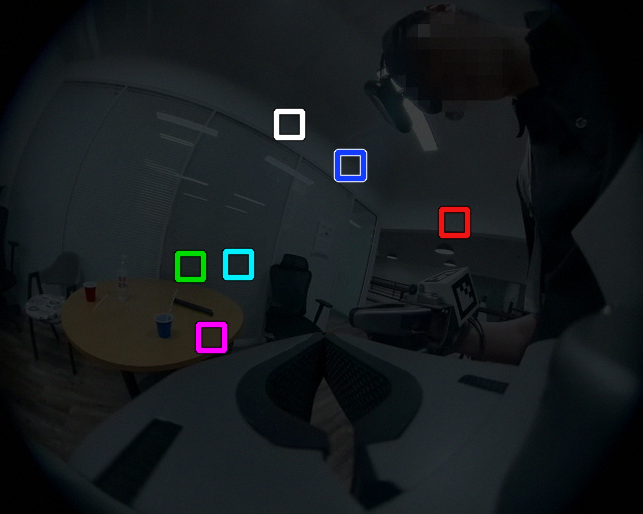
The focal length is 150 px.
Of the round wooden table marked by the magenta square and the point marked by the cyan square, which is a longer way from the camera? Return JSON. {"result": "point marked by the cyan square"}
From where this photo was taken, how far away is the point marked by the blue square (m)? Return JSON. {"result_m": 2.33}
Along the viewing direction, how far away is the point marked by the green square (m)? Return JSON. {"result_m": 1.12}
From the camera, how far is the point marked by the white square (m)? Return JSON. {"result_m": 1.54}
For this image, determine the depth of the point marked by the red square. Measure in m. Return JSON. {"result_m": 2.08}
